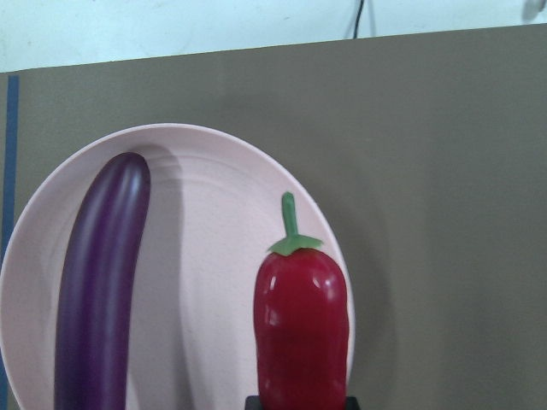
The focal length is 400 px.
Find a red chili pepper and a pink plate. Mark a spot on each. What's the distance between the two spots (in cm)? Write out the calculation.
Red chili pepper: pixel (302, 328), depth ≈ 12.2 cm
Pink plate: pixel (204, 214), depth ≈ 28.4 cm
Offset in the image plane ≈ 6.6 cm
Depth offset = 28.4 - 12.2 = 16.2 cm
Total distance = sqrt(offset in the image plane^2 + depth offset^2) = sqrt(6.6^2 + 16.2^2) = 17.5 cm
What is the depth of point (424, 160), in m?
0.27
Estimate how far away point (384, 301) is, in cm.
26.2
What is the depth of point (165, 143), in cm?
28.3
